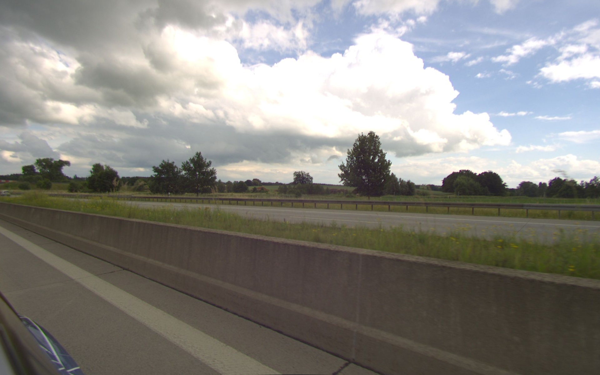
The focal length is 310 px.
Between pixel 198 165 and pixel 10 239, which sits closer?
pixel 10 239

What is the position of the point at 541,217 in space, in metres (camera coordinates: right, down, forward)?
(12.62, 1.58, 16.01)

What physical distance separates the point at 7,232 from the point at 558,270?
16.3m

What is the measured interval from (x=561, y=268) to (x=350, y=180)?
108 ft

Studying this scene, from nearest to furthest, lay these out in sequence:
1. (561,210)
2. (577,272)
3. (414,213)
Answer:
1. (577,272)
2. (561,210)
3. (414,213)

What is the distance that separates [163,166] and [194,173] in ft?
41.2

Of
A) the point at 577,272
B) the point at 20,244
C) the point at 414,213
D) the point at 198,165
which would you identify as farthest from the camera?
the point at 198,165

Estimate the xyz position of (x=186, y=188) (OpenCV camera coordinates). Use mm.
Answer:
(-21105, 330, 60643)

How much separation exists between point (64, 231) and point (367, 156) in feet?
102

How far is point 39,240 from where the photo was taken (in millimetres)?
9717

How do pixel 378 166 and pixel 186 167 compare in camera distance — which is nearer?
pixel 378 166

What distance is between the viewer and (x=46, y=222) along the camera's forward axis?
10.6 m

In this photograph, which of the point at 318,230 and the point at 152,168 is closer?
the point at 318,230

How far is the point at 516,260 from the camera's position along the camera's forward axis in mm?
2227

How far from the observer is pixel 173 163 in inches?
2719

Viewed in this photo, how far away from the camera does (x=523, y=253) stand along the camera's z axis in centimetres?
262

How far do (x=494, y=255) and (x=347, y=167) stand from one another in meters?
36.5

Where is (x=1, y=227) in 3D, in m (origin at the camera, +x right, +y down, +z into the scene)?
(-13.17, 1.77, 13.96)

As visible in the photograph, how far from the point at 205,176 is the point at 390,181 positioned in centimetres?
3922

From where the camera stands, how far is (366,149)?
3730cm

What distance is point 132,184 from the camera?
23.0 ft

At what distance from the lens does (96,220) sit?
738 cm

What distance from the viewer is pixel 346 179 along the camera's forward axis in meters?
37.1
